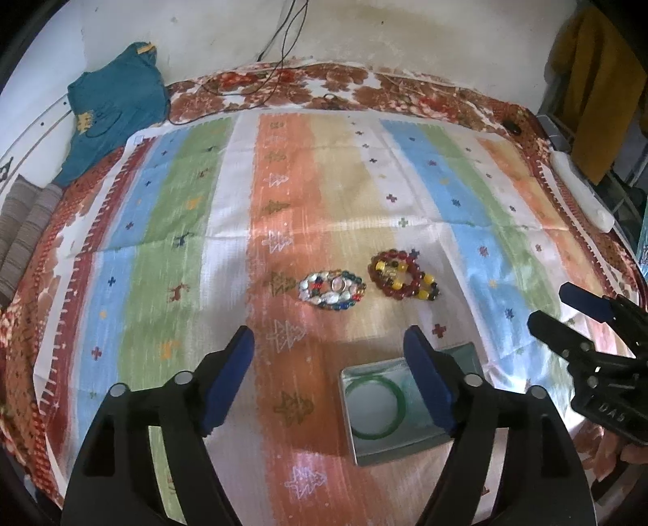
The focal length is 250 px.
Prompt: Tell me the distance from the viewpoint to the spot at pixel [201, 96].
Response: Approximately 57.9 centimeters

Prompt: Tell me the distance from the viewpoint to the spot at pixel [383, 128].
Response: Approximately 55.4 centimeters

Prompt: Tell me the distance from the viewpoint to the spot at pixel [380, 416].
Response: Approximately 22.4 centimeters

Prompt: Tell me the distance from the viewpoint to the spot at pixel [419, 245].
Response: Approximately 35.2 centimeters

